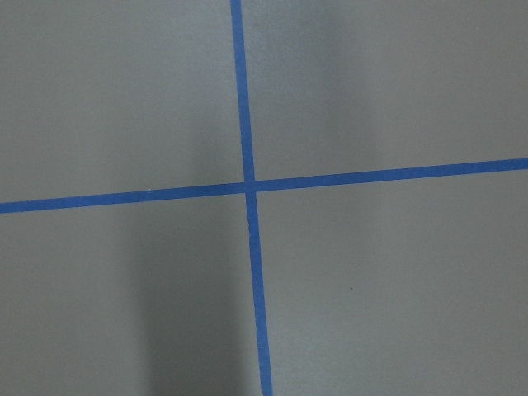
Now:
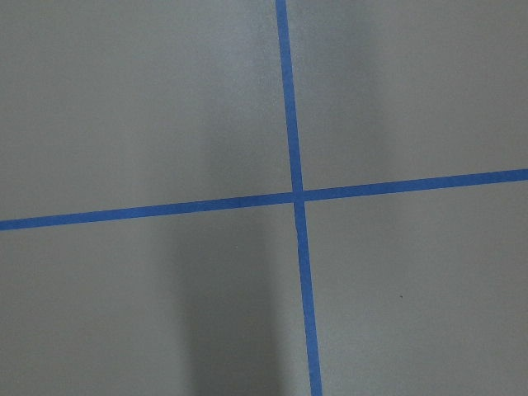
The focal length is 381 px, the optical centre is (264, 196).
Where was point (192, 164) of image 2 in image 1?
[141, 152]
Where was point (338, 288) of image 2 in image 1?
[289, 280]
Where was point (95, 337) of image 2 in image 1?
[37, 331]
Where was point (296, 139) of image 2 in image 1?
[249, 128]
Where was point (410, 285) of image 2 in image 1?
[360, 276]
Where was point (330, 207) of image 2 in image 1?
[282, 198]
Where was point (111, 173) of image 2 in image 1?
[56, 161]
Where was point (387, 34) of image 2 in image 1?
[341, 23]
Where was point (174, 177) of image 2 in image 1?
[122, 166]
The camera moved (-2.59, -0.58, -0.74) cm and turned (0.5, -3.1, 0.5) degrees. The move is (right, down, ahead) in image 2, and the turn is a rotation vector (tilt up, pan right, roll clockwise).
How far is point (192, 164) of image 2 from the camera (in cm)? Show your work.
Same point in image 1: (141, 152)
Lens distortion: small
With the camera's turn undone = (141, 152) rotated by (-0.5, 3.1, -0.5) degrees = (163, 157)
Parallax in x = 163 - 192 = -29 px
Pixels from centre = 163 - 264 = -101 px
Depth = (focal length × move right - pixels from centre × move ahead) / parallax = (381 × (-2.59) - (-101) × (-0.74)) / (-29) = (-986.79 - 74.74) / (-29) = -1061.53 / (-29) = 36.6 cm
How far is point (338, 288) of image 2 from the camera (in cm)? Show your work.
Same point in image 1: (289, 280)
Lens distortion: small
With the camera's turn undone = (289, 280) rotated by (-0.5, 3.1, -0.5) degrees = (311, 284)
Parallax in x = 311 - 338 = -27 px
Pixels from centre = 311 - 264 = 47 px
Depth = (focal length × move right - pixels from centre × move ahead) / parallax = (381 × (-2.59) - 47 × (-0.74)) / (-27) = (-986.79 - (-34.78)) / (-27) = -952.01 / (-27) = 35.3 cm
